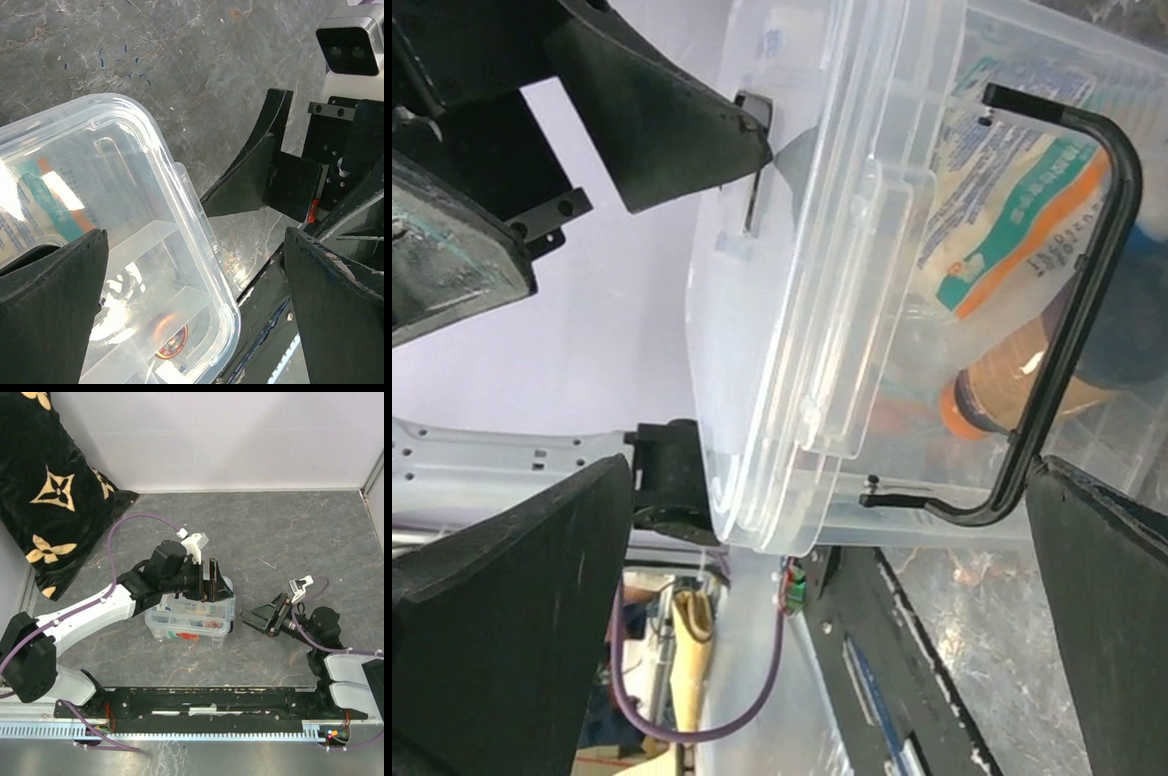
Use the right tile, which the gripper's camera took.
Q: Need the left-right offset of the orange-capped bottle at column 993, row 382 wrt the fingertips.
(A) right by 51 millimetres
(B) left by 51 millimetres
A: A
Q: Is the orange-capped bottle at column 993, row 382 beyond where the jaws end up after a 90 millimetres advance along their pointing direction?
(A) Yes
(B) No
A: B
